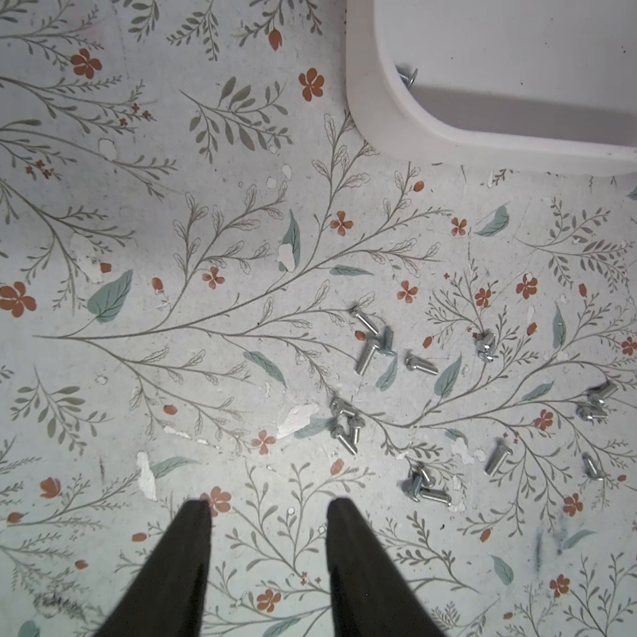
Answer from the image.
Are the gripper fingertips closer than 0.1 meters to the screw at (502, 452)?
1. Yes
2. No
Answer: 2
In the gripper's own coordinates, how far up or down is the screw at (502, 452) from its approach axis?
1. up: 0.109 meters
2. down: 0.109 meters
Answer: 2
